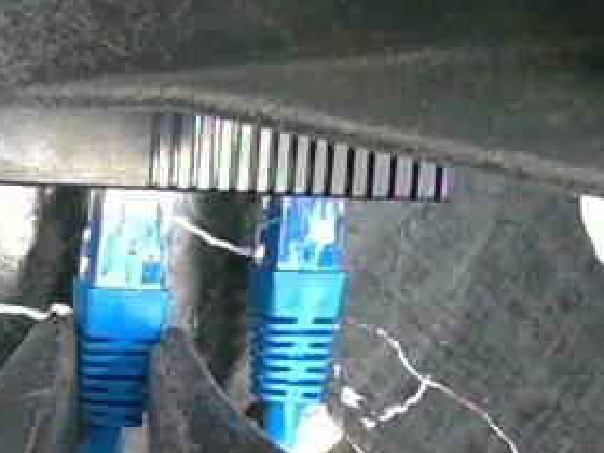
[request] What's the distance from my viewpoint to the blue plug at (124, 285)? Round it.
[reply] 5 inches
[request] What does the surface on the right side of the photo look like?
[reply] It is a dark grey, mottled surface with thin, whitish, crack-like lines on it.
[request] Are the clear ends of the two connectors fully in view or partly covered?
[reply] Partly covered by the strip
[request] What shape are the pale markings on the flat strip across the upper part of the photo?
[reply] They are narrow upright bars set side by side in a row.
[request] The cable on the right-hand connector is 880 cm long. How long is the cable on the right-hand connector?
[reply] 880 cm
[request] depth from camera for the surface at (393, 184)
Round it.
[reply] 6 inches
